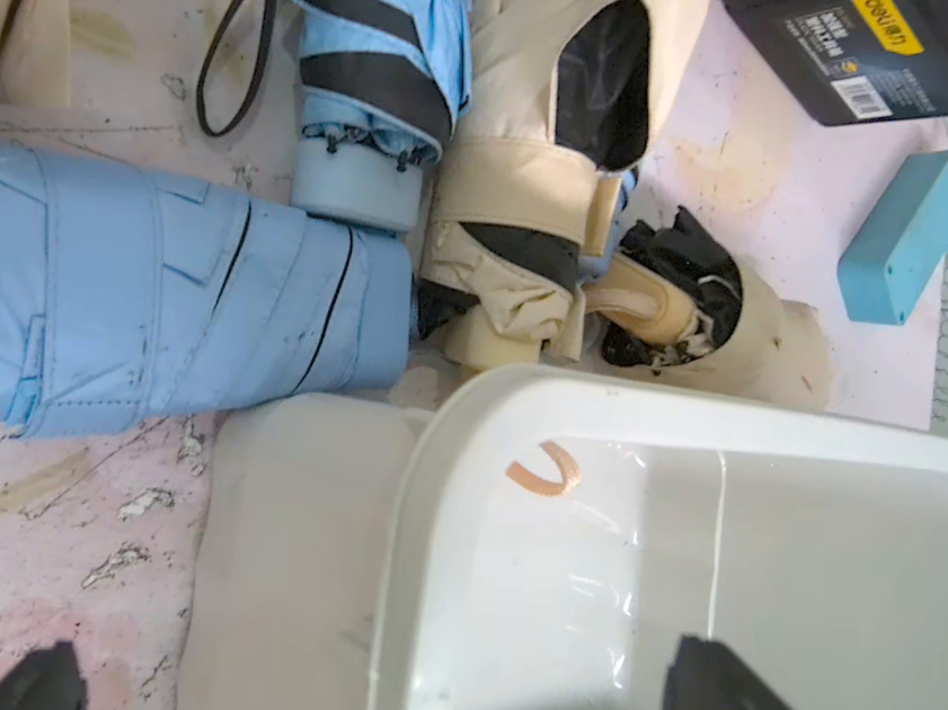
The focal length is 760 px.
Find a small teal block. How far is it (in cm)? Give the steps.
Pixel: (913, 225)
Opposite edges: (869, 214), (942, 259)
Size in pixels = √((942 - 869)² + (259 - 214)²) = 86 px
Physical size ≈ 6.3 cm
Distance from the camera = focal length × physical size / size in pixels = 760 × 6.3 / 86 = 55.7 cm
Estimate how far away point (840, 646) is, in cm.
31.9
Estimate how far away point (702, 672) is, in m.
0.090
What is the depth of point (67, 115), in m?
0.237
